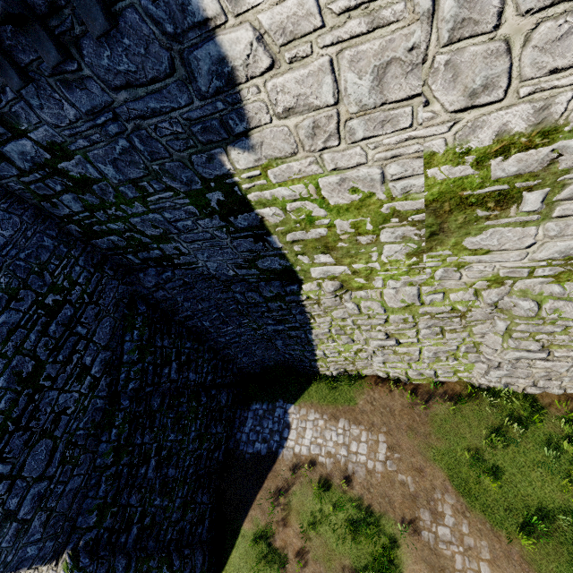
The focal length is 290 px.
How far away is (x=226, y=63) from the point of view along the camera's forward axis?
12.2 feet

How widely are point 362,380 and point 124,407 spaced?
28.2 ft

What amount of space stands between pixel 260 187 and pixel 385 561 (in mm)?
11540

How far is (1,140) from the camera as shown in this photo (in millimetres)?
5629

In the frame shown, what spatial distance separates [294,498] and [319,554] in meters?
1.74

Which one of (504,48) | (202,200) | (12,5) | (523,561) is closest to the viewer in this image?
(504,48)

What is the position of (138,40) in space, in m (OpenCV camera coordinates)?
(-1.90, -3.16, 3.68)

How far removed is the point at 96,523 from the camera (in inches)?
325

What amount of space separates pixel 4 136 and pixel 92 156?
1.72 m

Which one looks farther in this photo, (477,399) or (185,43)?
(477,399)

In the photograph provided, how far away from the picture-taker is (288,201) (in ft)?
18.6

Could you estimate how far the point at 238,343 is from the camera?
1178 centimetres

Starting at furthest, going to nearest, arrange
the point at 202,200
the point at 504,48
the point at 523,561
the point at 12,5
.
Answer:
1. the point at 523,561
2. the point at 202,200
3. the point at 12,5
4. the point at 504,48

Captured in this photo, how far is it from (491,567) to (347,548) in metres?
4.04

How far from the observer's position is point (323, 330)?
983cm

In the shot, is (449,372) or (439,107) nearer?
(439,107)

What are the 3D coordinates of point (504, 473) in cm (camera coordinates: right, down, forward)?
(659, 564, 866)

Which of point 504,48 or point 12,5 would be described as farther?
point 12,5

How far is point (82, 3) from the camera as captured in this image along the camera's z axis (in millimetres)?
3330

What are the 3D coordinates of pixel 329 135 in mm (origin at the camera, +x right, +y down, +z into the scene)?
(654, -2271, 4312)

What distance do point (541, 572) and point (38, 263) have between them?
15.4 m

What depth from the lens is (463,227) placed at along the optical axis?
5.41 m

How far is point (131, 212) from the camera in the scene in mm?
6918
